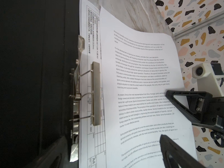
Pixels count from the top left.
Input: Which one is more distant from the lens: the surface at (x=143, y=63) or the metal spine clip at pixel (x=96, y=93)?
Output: It's the surface at (x=143, y=63).
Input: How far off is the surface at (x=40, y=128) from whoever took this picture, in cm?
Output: Looks like 8 centimetres.
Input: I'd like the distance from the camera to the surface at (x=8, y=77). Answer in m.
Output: I'd say 0.08 metres.
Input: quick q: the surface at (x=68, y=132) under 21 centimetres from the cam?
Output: yes
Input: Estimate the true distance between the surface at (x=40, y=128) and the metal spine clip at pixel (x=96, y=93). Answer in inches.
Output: It's about 2 inches.
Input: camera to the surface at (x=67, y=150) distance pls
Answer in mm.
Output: 90 millimetres.
